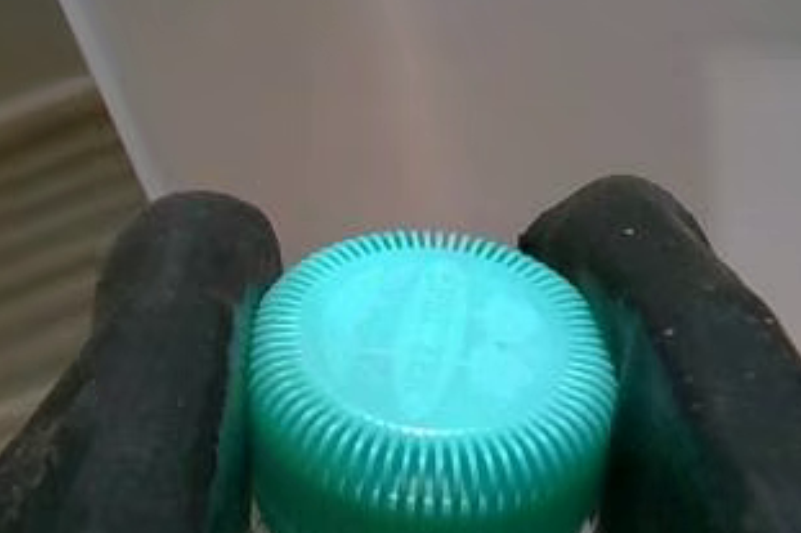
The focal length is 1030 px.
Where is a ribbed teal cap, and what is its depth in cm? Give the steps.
Position in the image: (431, 369)
Endpoints: (253, 423), (609, 423)
Apparent size = 609 - 253 = 356 px
Real size: about 2.5 cm
Depth = focal length * real size / apparent size = 1030 * 2.5 / 356 = 7.2 cm
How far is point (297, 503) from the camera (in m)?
0.07
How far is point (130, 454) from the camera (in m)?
0.06
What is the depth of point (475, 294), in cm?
8.2
